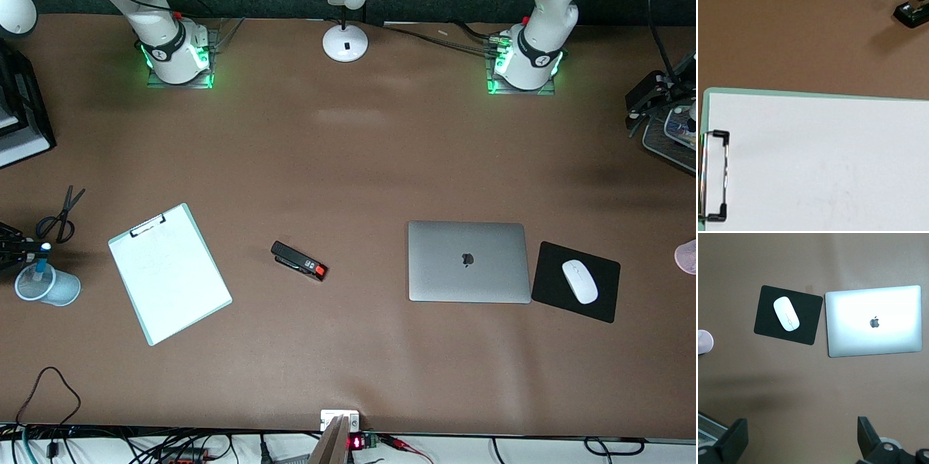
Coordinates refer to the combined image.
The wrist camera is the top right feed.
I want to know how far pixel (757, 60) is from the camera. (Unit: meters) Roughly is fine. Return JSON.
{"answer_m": 0.48}

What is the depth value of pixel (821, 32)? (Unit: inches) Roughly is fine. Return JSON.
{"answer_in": 21}

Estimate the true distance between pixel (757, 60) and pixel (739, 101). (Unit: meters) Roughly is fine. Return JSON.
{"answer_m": 0.07}

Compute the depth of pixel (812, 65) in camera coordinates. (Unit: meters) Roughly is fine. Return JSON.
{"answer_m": 0.50}

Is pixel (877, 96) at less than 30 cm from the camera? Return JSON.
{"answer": false}

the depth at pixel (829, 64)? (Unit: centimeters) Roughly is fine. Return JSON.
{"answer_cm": 50}

